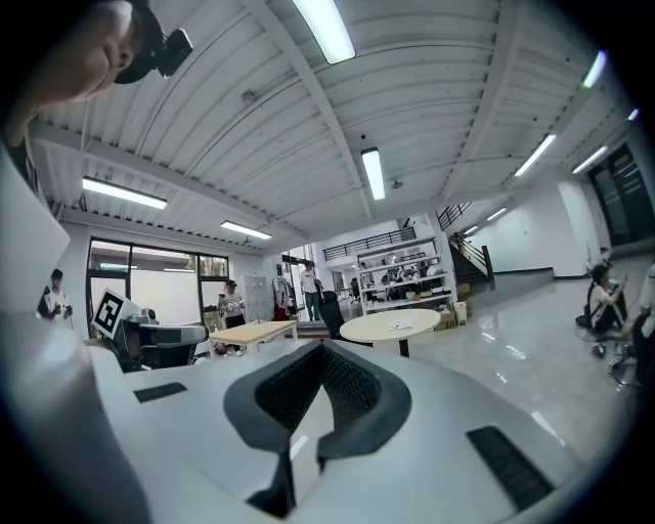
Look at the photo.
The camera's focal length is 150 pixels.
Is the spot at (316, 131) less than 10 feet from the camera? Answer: yes
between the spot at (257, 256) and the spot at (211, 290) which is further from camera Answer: That would be the spot at (257, 256).
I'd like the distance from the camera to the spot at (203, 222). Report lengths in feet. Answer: Maybe 8.9 feet.
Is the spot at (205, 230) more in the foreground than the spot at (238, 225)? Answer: no
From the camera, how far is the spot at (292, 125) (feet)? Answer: 4.2 feet or so.
